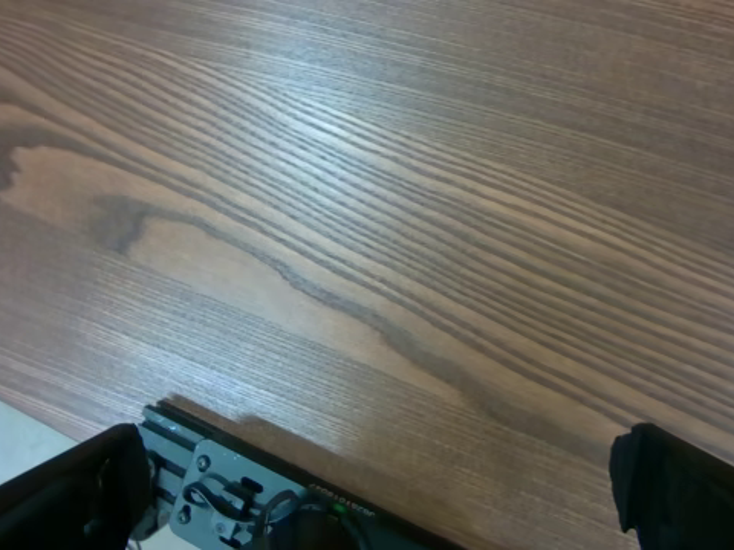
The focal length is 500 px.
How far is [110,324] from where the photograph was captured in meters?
0.374

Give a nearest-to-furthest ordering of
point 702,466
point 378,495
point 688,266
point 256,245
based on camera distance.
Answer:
point 702,466
point 688,266
point 378,495
point 256,245

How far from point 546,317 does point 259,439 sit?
0.209 metres

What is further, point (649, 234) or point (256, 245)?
point (256, 245)

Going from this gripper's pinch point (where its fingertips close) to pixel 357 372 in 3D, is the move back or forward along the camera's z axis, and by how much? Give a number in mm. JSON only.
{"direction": "forward", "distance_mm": 235}

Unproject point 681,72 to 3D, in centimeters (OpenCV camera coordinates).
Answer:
(19.0, -12.3, 29.0)

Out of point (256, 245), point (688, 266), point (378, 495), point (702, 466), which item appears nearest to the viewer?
point (702, 466)

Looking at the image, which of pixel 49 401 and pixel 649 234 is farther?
pixel 49 401

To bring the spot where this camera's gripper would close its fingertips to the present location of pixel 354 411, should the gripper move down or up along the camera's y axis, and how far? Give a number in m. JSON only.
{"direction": "down", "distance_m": 0.057}

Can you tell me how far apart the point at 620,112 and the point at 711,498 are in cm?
28.6

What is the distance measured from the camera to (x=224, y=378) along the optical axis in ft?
1.155

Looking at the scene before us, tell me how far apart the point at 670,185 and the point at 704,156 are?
0.083 feet

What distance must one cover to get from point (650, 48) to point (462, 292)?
0.189m

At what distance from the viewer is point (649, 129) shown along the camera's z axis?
0.293 m

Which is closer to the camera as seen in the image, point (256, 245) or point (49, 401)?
point (256, 245)

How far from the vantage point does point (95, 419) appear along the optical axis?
374 millimetres

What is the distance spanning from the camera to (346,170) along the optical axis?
337mm

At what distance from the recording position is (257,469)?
0.319 m

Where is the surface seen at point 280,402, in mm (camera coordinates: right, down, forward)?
(-59, 87, 342)

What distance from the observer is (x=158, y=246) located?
368 millimetres

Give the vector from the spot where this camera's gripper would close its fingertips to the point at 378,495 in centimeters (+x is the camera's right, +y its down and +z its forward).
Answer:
(0.4, 11.1, 22.9)

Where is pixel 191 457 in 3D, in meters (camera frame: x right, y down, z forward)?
(-0.113, 0.118, 0.325)

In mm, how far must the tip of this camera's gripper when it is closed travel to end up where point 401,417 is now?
236

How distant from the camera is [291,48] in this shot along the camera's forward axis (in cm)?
35.0

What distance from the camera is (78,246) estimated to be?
383 millimetres

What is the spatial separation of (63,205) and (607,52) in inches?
15.78

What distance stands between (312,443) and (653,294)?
0.237m
